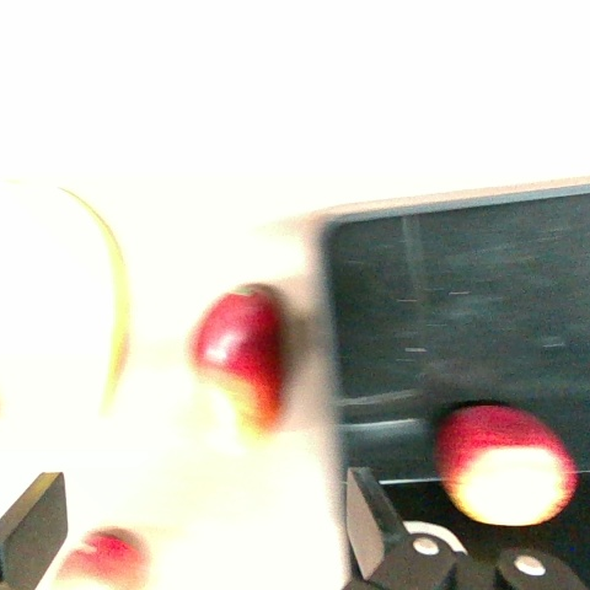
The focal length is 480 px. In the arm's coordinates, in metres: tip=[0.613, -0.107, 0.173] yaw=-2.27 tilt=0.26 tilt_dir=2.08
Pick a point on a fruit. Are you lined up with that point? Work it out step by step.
Fruit: pixel (111, 559)
Going straight down, the gripper lands at: (242, 333)
Gap right in the picture ≈ -0.110 m
Gap up in the picture ≈ -0.206 m
Picture right, in the arm's axes = (cos(yaw), sin(yaw)) = (cos(-2.27), sin(-2.27)) = (-0.644, -0.765)
Picture up, in the arm's axes = (-sin(yaw), cos(yaw)) = (0.765, -0.644)
Move = gap right × picture right + gap up × picture up = -0.110 × (-0.644, -0.765) + (-0.206) × (0.765, -0.644) = (-0.087, 0.217) m
Target = tip + move = (0.613, -0.107) + (-0.087, 0.217) = (0.526, 0.110) m
Distance to move = √((-0.087)² + 0.217²) = 0.234 m
Lined up (within 0.02 m)? 0.234 ≥ 0.02, so no
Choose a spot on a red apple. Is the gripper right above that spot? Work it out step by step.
Red apple: pixel (508, 472)
Going straight down, the gripper lands at: (242, 333)
Gap right in the picture ≈ 0.163 m
Gap up in the picture ≈ -0.085 m
Picture right, in the arm's axes = (cos(yaw), sin(yaw)) = (cos(-2.27), sin(-2.27)) = (-0.644, -0.765)
Picture up, in the arm's axes = (-sin(yaw), cos(yaw)) = (0.765, -0.644)
Move = gap right × picture right + gap up × picture up = 0.163 × (-0.644, -0.765) + (-0.085) × (0.765, -0.644) = (-0.170, -0.070) m
Target = tip + move = (0.613, -0.107) + (-0.170, -0.070) = (0.443, -0.177) m
Distance to move = √((-0.170)² + (-0.070)²) = 0.184 m
Lined up (within 0.02 m)? 0.184 ≥ 0.02, so no
